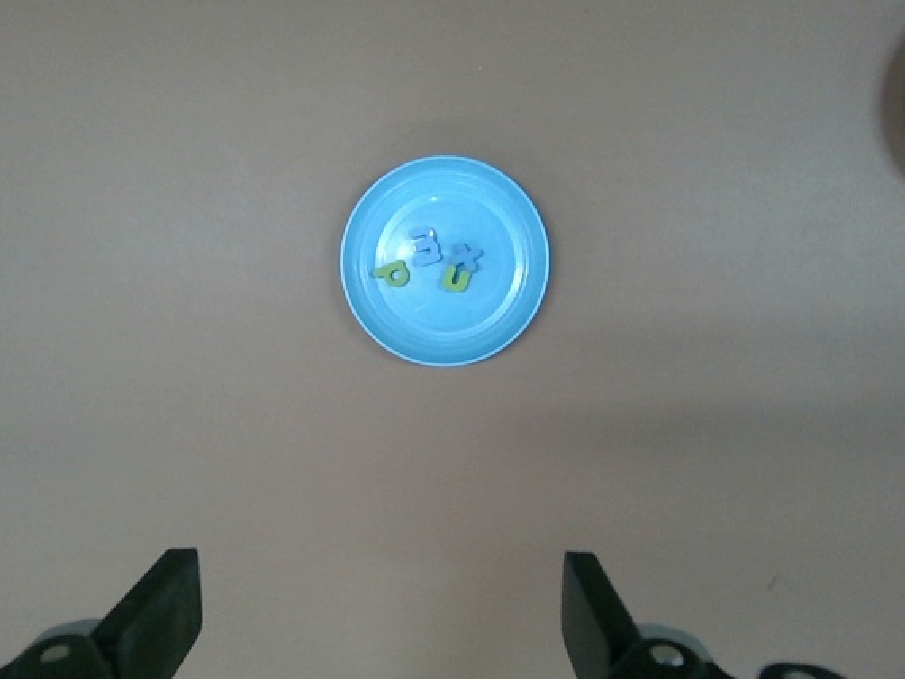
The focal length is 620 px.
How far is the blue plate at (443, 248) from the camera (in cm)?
59.3
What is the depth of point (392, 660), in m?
0.667
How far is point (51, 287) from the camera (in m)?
0.635
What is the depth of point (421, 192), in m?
0.598
